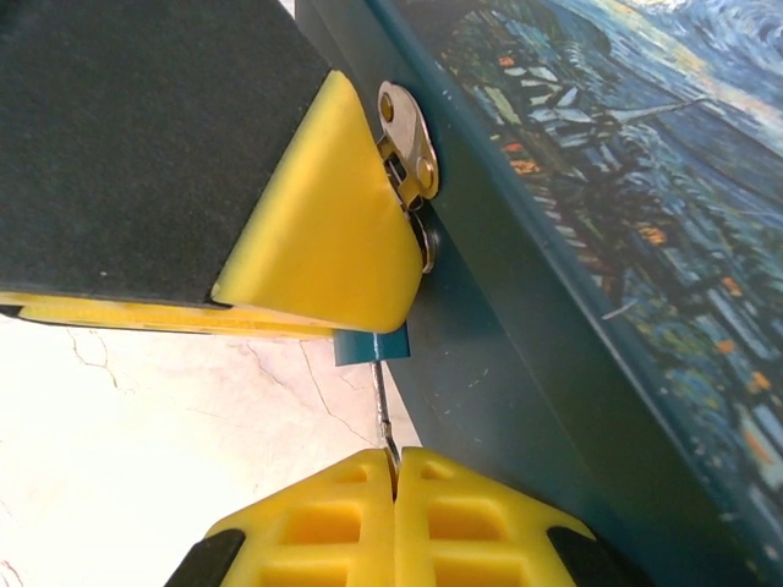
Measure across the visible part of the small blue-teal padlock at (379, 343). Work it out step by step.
True span ≈ 1.5 cm
Opposite edges: (334, 349), (408, 340)
Span in the image = √((408 − 334)² + (349 − 340)²) = 75 px
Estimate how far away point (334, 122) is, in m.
0.06
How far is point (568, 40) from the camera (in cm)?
8.2
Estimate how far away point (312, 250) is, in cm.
6.2
